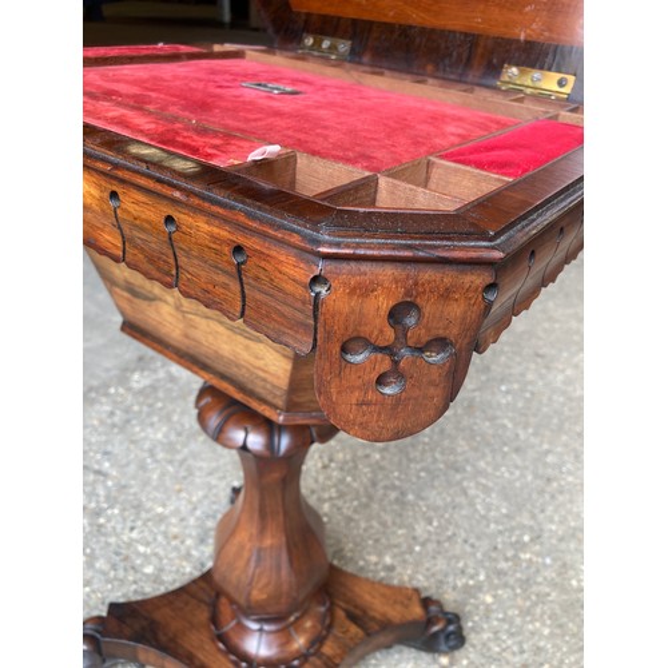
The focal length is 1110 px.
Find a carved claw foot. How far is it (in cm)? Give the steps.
Pixel: (440, 629)
Endpoints: (438, 601), (440, 652)
Apparent size = √((440 − 438)² + (652 − 601)²) = 51 px
Actual size ≈ 5.7 cm
Distance = focal length × actual size / apparent size = 1110 × 5.7 / 51 = 124.1 cm
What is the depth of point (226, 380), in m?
1.025
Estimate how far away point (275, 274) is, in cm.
78.5
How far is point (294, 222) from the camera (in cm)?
76.5
